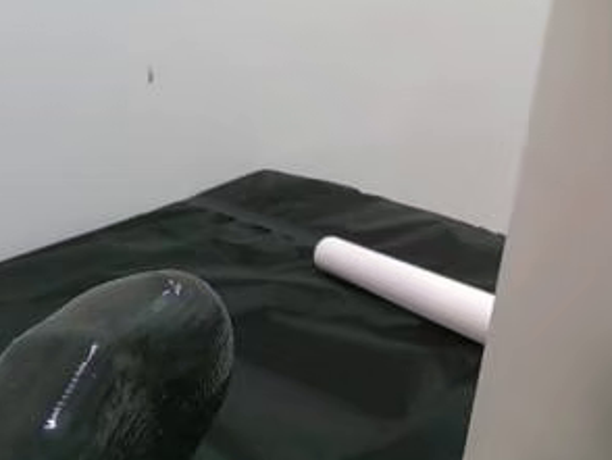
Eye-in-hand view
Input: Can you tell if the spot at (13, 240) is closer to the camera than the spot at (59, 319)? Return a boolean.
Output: false
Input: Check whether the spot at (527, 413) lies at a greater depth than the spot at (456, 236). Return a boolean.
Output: false
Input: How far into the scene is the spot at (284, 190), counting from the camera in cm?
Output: 69.1 cm
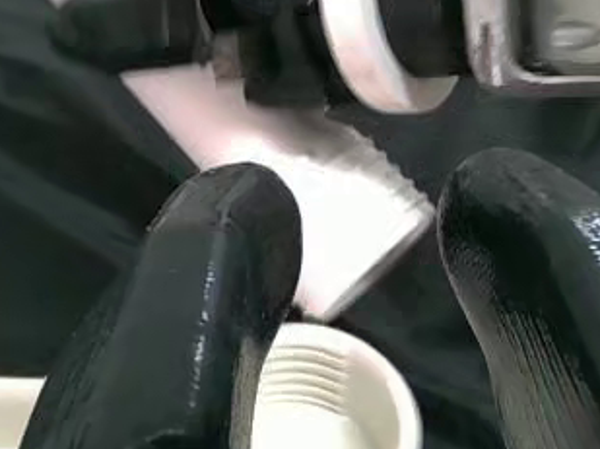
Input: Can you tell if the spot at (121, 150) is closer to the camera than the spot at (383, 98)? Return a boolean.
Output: false
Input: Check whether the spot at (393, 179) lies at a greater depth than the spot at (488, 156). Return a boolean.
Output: true
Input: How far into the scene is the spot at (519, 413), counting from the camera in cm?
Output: 8.1 cm
